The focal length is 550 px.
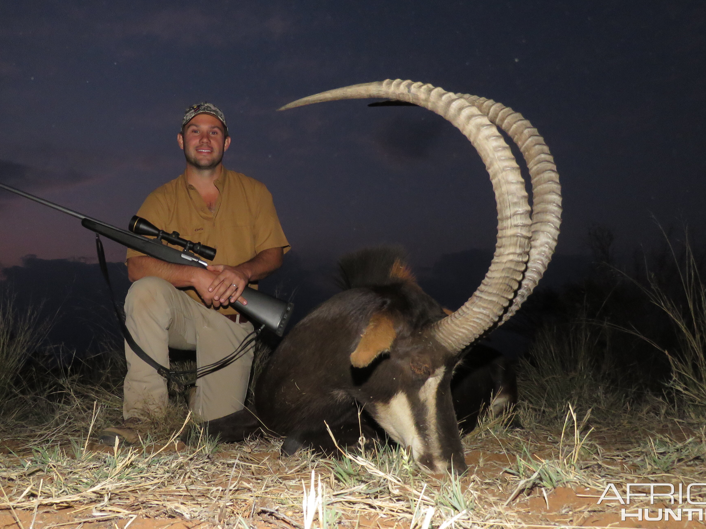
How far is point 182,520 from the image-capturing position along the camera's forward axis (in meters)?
1.90

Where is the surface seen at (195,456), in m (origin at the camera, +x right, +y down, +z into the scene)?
(-0.83, 1.01, 2.83)

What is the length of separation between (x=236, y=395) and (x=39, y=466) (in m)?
2.15

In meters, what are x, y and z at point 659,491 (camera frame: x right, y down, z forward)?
(1.33, 0.99, 2.50)

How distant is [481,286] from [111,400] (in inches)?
134

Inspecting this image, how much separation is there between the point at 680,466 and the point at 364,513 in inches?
67.6

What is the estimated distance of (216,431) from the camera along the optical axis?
3.65 meters

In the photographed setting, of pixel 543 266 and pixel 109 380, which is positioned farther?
pixel 109 380

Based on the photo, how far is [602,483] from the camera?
247cm

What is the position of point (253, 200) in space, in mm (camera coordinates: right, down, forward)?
(-882, -564, 4776)

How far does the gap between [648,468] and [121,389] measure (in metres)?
4.37

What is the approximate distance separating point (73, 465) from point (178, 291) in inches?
75.2

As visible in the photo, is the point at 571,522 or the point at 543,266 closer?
the point at 571,522

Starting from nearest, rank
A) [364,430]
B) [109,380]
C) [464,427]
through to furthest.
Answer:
1. [364,430]
2. [464,427]
3. [109,380]

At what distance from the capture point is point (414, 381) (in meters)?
2.94

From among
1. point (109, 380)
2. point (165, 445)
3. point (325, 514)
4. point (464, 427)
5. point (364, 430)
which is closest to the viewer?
point (325, 514)

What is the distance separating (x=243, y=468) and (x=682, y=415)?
338 cm

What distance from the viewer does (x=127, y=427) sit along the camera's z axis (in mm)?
3568

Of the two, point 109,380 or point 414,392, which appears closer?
point 414,392

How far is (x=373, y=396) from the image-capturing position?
3.05m

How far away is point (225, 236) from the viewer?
4.62 meters

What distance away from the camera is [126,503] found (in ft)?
6.63

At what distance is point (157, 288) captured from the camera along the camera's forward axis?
393 centimetres
